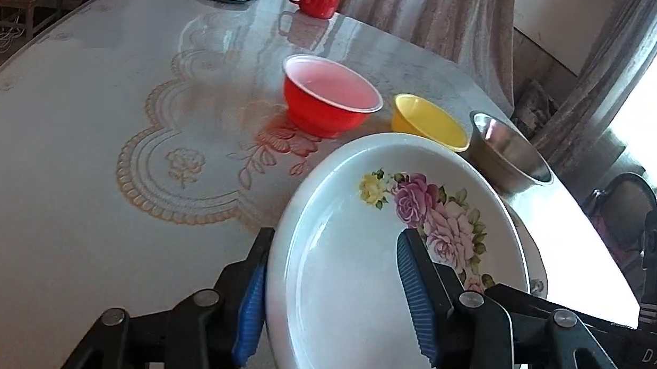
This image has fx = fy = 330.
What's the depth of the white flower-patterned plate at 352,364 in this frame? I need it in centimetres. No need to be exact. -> 11 cm
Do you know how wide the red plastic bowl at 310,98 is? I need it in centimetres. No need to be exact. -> 9 cm
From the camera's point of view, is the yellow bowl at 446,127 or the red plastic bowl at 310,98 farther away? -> the yellow bowl
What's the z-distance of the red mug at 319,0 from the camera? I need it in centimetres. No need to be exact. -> 67 cm
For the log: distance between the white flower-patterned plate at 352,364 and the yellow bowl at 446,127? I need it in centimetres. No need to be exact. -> 37 cm
